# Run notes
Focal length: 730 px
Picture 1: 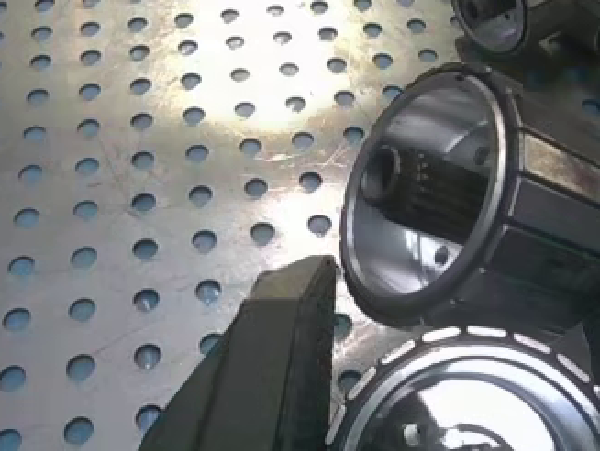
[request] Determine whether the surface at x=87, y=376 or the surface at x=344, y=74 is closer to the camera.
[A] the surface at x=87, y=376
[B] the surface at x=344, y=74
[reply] [A]
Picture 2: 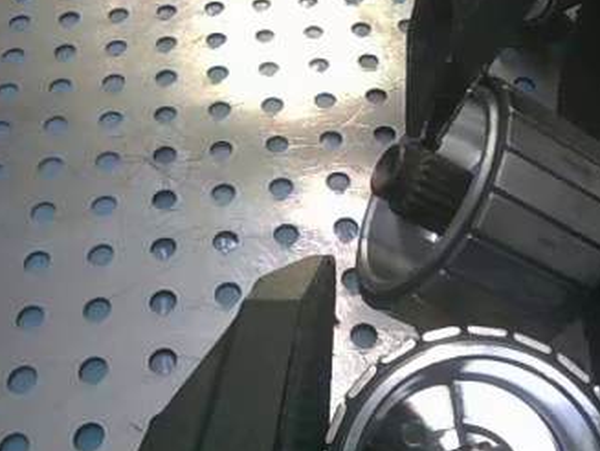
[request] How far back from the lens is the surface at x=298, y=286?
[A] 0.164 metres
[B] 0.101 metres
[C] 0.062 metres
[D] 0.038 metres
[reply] [B]
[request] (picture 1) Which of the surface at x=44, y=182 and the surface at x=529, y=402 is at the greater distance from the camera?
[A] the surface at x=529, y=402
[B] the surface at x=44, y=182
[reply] [B]
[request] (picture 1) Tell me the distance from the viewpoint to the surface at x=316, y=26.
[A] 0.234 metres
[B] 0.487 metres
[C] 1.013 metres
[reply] [A]
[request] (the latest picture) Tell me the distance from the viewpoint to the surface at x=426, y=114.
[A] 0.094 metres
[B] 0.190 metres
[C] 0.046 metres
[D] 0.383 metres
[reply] [A]
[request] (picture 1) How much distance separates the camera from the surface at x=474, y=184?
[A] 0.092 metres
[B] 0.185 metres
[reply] [A]
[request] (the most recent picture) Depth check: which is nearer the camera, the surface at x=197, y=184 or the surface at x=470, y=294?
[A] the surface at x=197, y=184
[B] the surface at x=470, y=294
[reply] [B]
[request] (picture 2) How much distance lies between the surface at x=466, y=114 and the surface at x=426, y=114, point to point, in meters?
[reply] 0.005 metres
